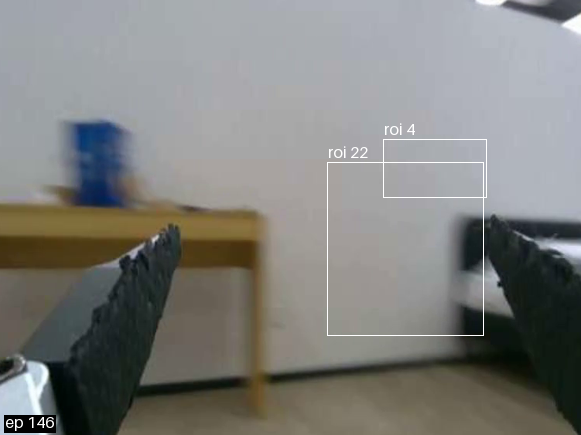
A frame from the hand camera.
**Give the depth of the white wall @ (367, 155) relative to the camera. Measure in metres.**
Approx. 2.61 m

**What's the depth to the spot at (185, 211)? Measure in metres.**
Approx. 1.87 m

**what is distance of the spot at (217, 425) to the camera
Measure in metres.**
Approx. 1.80 m

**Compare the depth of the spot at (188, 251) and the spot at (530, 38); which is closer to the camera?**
The spot at (188, 251)

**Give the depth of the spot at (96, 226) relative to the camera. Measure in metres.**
Approx. 1.69 m

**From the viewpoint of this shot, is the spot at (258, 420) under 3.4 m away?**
Yes

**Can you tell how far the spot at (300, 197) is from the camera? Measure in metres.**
Approx. 2.46 m

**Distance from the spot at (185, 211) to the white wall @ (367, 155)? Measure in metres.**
Approx. 1.31 m

